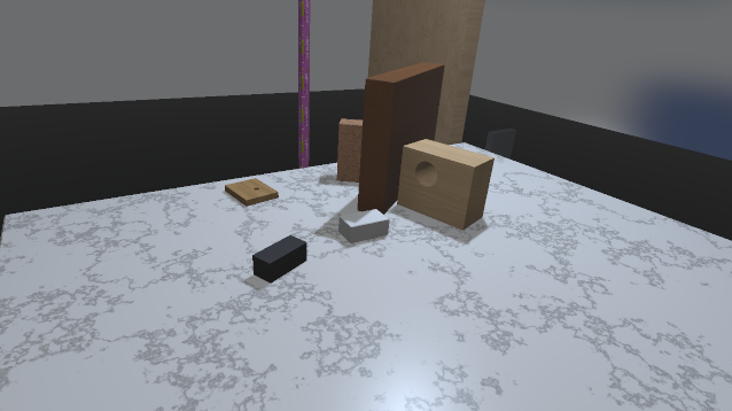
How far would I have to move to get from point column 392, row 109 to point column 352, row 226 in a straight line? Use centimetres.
14 cm

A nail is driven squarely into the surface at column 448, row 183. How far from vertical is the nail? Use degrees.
90 degrees

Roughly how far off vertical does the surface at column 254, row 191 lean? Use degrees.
89 degrees

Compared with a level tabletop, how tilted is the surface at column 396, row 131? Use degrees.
90 degrees

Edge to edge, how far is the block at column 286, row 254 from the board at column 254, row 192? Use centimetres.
13 cm

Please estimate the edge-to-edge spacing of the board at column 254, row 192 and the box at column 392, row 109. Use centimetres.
11 cm

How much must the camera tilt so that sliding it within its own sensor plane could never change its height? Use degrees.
65 degrees

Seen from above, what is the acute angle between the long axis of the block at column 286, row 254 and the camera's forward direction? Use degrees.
32 degrees

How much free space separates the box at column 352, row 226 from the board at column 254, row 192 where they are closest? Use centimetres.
13 cm

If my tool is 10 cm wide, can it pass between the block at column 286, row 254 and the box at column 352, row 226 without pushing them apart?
no

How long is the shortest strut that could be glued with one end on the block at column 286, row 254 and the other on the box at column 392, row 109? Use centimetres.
13 cm

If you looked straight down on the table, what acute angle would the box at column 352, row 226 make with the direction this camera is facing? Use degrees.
58 degrees

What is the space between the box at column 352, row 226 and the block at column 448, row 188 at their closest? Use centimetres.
7 cm

